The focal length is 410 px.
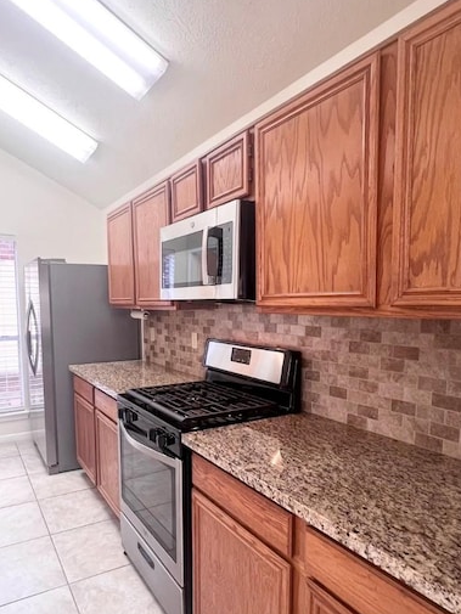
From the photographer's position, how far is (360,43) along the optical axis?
178cm

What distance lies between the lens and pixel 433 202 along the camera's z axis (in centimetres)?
112

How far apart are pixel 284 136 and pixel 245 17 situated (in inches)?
23.7

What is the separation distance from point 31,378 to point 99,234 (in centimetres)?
171

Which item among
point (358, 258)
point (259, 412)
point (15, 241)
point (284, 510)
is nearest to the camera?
point (284, 510)

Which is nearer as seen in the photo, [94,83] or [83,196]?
[94,83]

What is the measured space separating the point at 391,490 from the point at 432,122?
95cm

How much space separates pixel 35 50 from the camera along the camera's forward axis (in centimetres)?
233

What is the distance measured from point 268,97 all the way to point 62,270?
6.09 ft

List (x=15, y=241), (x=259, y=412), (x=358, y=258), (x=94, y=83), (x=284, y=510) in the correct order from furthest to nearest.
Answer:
(x=15, y=241) → (x=94, y=83) → (x=259, y=412) → (x=358, y=258) → (x=284, y=510)

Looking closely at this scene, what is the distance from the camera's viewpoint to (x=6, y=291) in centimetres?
398

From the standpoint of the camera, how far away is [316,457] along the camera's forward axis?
131 cm

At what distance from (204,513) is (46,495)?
78.1 inches

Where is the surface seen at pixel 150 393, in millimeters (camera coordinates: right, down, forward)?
(-417, 450, 2030)

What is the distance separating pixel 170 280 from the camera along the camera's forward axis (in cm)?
226

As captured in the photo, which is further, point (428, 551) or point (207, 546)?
point (207, 546)

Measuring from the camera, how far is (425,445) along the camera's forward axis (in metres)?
1.41

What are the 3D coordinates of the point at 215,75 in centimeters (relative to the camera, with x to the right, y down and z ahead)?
(-9, -111, 213)

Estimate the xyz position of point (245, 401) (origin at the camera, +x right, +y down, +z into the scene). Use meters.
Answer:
(0.06, 0.46, 1.92)

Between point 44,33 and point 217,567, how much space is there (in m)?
2.63

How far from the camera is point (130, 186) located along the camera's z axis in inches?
142

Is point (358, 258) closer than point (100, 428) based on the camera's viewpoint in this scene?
Yes

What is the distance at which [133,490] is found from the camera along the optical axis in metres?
2.00
